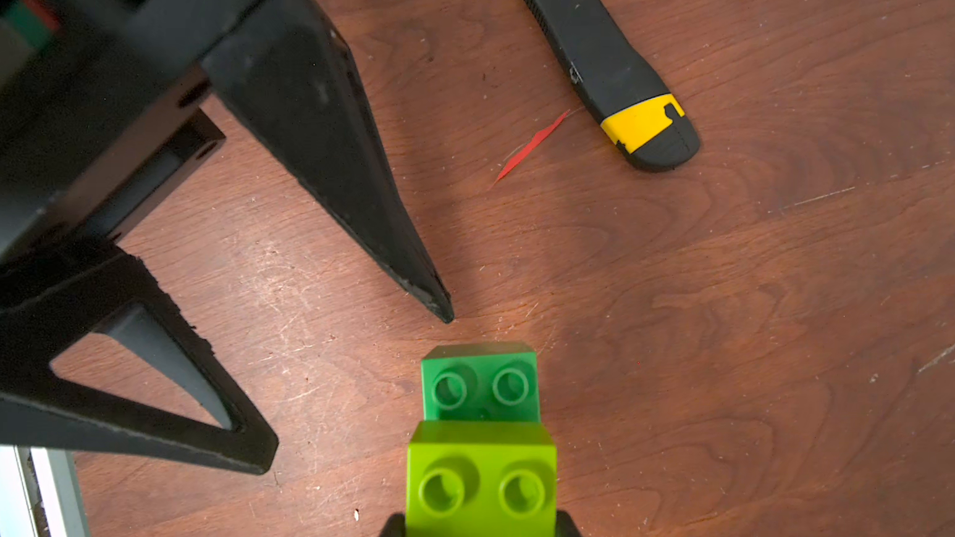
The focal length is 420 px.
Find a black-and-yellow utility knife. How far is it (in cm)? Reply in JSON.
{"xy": [622, 91], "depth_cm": 22.8}
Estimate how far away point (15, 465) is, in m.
0.246
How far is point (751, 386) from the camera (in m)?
0.243
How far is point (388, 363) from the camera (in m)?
0.245
